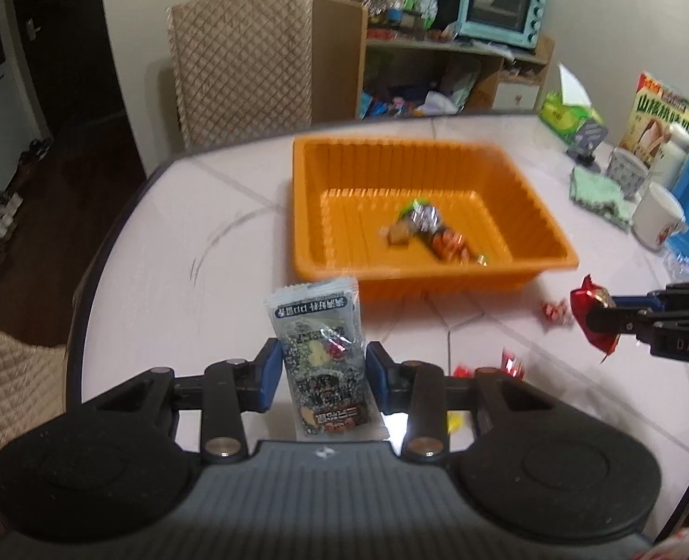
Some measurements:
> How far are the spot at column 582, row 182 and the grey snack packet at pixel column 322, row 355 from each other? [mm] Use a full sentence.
The Euclidean distance from the spot at column 582, row 182 to the grey snack packet at pixel column 322, row 355 measures 569mm.
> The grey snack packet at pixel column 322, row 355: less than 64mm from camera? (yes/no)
no
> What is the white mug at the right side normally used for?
It is used for holding drinks.
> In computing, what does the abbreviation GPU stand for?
Graphics processing unit
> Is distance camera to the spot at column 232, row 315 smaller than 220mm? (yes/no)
no
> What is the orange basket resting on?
A white table
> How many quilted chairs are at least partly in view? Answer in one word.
Two
